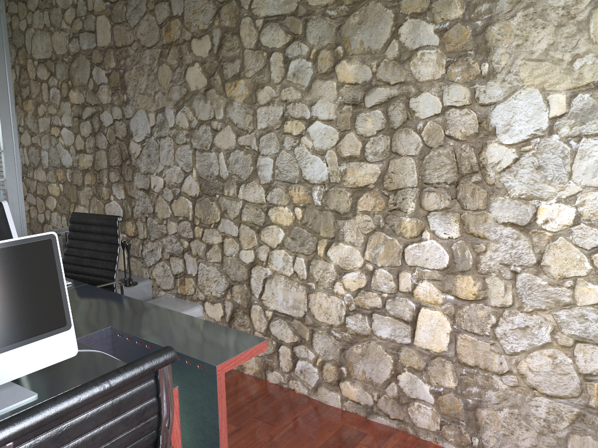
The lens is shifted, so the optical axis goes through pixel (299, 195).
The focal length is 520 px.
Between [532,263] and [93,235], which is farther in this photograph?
[93,235]

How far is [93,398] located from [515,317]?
175cm

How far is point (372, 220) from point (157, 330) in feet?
3.69

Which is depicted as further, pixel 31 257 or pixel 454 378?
pixel 454 378

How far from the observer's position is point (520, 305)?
7.13 feet

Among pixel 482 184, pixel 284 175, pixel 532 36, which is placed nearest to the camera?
pixel 532 36

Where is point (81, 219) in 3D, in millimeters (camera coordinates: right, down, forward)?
(-1355, 149, 3221)

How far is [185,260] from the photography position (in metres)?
3.47

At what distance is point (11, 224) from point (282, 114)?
4.76 ft

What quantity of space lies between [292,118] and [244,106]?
14.2 inches

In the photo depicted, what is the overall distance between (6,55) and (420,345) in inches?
168

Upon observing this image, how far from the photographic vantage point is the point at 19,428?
945mm

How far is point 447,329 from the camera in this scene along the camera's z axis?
94.1 inches

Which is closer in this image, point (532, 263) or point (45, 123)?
point (532, 263)

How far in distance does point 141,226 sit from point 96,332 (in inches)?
66.7

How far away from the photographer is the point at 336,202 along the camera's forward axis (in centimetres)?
268

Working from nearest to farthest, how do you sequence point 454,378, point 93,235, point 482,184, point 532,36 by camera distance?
1. point 532,36
2. point 482,184
3. point 454,378
4. point 93,235

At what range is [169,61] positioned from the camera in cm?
332

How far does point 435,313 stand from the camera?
2402 mm

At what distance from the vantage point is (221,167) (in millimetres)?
3159

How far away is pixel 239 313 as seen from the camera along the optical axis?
3.22 meters

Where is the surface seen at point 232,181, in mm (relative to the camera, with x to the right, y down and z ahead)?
(-403, -85, 3118)

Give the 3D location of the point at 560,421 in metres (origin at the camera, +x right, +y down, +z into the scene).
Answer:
(1.08, 0.93, 2.13)
